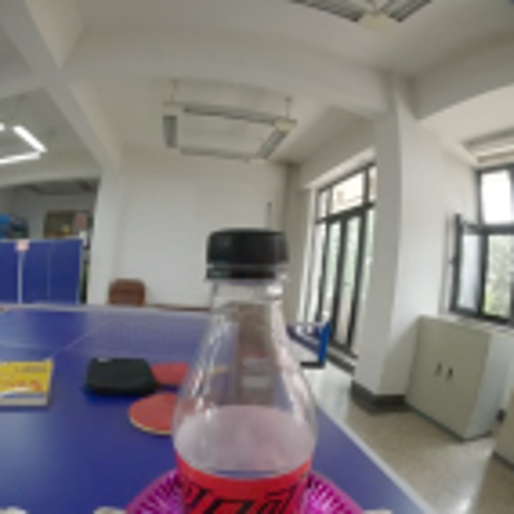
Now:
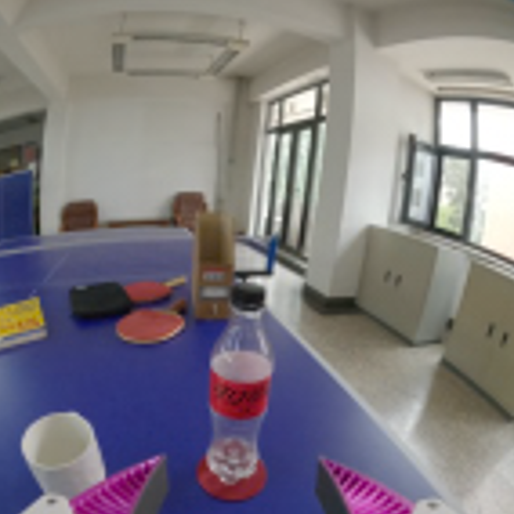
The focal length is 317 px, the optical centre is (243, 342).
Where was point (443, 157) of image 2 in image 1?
[488, 236]
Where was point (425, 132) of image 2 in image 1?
[469, 210]
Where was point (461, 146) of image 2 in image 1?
[504, 221]
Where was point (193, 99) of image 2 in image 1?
[244, 185]
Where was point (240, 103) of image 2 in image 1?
[290, 191]
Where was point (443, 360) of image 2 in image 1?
[494, 453]
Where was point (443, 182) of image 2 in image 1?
[489, 263]
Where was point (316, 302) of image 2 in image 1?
[364, 400]
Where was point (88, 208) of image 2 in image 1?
[137, 287]
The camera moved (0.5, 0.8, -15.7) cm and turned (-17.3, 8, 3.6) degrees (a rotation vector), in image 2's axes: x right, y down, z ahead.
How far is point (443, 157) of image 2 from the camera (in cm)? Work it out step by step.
Same point in image 1: (488, 236)
Lens distortion: too large to triangulate
Depth ≈ 280.3 cm
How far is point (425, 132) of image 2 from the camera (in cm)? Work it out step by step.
Same point in image 1: (469, 210)
Lens distortion: too large to triangulate
Depth ≈ 273.2 cm
